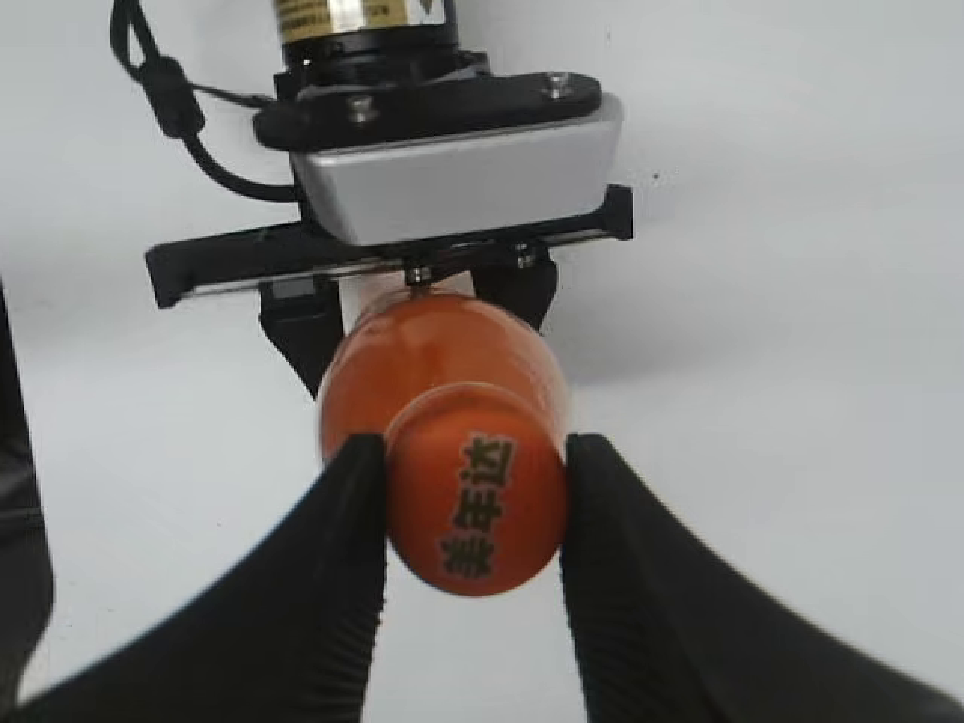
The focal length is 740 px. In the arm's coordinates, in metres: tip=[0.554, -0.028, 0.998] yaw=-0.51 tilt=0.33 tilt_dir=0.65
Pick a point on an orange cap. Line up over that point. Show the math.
Orange cap: pixel (478, 508)
Going straight down, the gripper lands at: (478, 490)
Gap right in the picture ≈ -0.002 m
Gap up in the picture ≈ 0.002 m
Picture right, in the arm's axes = (cos(yaw), sin(yaw)) = (cos(-0.51), sin(-0.51)) = (0.873, -0.488)
Picture up, in the arm's axes = (-sin(yaw), cos(yaw)) = (0.488, 0.873)
Move = gap right * picture right + gap up * picture up = -0.002 * (0.873, -0.488) + 0.002 * (0.488, 0.873) = (-0.001, 0.003) m
Target = tip + move = (0.554, -0.028) + (-0.001, 0.003) = (0.553, -0.025) m
Length of the move = sqrt((-0.001)^2 + 0.003^2) = 0.003 m
Lined up before moving (within 0.02 m)? 0.003 < 0.02, so yes
